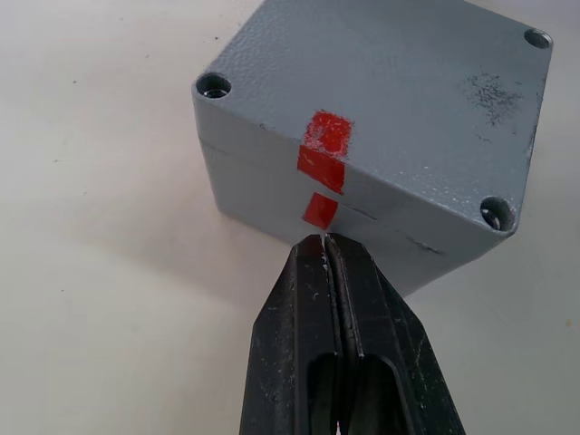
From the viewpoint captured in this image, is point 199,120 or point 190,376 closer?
point 199,120

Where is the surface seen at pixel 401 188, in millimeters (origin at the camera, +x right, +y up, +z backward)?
(22, 6, -72)

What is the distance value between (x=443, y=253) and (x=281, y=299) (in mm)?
40

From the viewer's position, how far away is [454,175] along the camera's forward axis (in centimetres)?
7.5

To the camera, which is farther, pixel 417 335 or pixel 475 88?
pixel 475 88

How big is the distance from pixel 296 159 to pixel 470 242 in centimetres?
4.1

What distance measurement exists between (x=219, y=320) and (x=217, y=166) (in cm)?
4.8

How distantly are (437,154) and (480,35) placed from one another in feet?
0.15

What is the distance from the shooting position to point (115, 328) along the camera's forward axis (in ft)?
0.35

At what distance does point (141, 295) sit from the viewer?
111mm

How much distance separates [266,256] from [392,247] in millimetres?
46

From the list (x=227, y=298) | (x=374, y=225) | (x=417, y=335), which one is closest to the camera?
(x=417, y=335)

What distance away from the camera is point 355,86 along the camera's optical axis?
8.3cm

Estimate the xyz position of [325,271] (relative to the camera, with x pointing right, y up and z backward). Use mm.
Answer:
(8, -12, -78)

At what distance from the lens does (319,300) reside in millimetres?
67

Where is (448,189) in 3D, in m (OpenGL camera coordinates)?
(0.032, 0.006, -0.073)

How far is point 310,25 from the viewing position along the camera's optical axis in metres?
0.09

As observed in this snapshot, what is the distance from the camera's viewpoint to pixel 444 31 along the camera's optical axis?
0.314 feet

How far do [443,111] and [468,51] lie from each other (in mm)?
24

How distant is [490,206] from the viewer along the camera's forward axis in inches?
2.93

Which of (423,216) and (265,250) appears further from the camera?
(265,250)

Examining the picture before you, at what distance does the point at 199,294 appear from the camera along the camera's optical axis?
4.45 inches

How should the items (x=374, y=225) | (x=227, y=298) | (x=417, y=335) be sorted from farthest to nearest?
(x=227, y=298)
(x=374, y=225)
(x=417, y=335)
